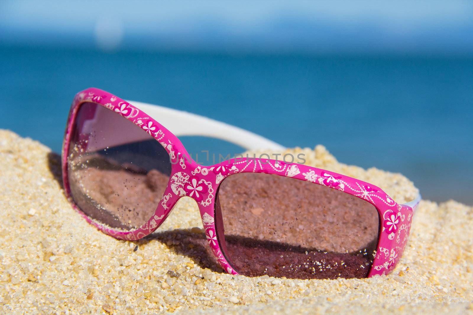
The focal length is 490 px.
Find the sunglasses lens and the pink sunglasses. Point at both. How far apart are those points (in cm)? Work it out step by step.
Sunglasses lens: pixel (294, 228), depth ≈ 16.1 cm
Pink sunglasses: pixel (226, 193), depth ≈ 17.2 cm
Difference across the image ≈ 2.5 cm
Depth difference = 17.2 - 16.1 = 1.1 cm
Total distance = √(difference across the image² + depth difference²) = √(2.5² + 1.1²) = 2.7 cm
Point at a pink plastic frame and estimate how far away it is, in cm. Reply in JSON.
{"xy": [218, 173], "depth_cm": 15.6}
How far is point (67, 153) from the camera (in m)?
0.194
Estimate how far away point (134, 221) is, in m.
0.178
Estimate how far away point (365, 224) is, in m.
0.157
